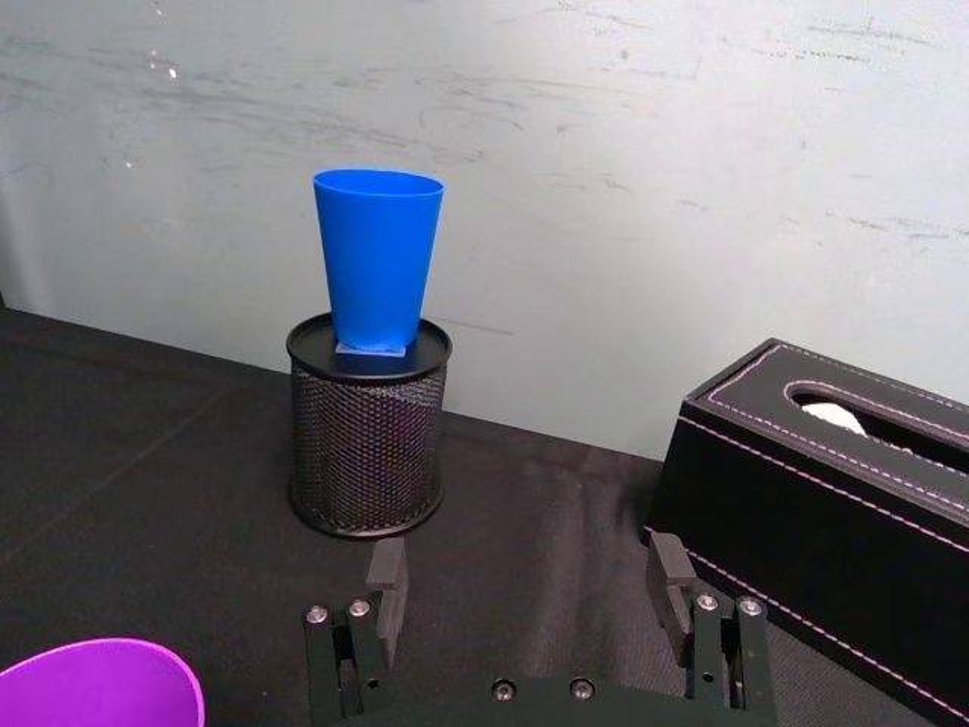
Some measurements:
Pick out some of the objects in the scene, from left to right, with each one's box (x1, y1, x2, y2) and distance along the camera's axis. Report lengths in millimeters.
- purple cup: [0, 638, 204, 727], 165 mm
- black mesh pen holder: [286, 314, 451, 538], 286 mm
- blue plastic cup: [313, 170, 444, 351], 269 mm
- black tissue box: [647, 339, 969, 727], 254 mm

